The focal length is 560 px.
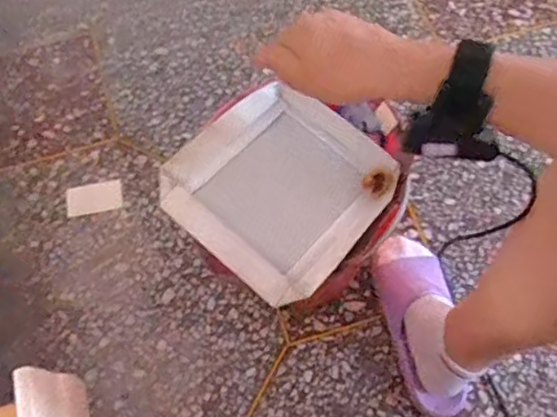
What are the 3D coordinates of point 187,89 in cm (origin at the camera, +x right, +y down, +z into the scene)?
(-16.7, -21.8, 103.5)

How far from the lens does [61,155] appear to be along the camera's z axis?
98.9 centimetres

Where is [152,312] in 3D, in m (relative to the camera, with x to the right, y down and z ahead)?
(-0.194, 0.160, 0.869)

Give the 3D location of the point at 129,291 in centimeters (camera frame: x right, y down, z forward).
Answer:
(-23.2, 13.0, 88.1)

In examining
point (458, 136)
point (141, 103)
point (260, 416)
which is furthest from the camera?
point (141, 103)

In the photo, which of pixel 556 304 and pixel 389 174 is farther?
pixel 389 174

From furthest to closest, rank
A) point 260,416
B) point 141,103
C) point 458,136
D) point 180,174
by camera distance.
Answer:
point 141,103 → point 260,416 → point 180,174 → point 458,136

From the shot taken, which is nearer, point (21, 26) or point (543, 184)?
point (543, 184)

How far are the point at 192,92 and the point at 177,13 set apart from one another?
0.613 ft

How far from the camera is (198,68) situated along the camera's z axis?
41.57 inches

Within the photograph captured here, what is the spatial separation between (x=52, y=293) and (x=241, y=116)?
445mm

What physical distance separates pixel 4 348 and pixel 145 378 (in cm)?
21.4

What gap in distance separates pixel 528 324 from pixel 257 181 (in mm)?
321

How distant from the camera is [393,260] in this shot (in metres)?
0.841

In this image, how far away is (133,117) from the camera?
3.336 feet

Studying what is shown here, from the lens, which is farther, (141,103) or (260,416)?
(141,103)

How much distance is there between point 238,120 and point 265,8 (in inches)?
20.46

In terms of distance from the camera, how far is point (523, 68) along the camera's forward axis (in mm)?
361

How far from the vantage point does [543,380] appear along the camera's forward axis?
81.0cm

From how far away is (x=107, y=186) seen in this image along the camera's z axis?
96.4cm

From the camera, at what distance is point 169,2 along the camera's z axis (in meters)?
1.113

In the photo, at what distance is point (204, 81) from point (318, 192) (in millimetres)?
477

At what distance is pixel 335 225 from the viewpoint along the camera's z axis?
625 mm
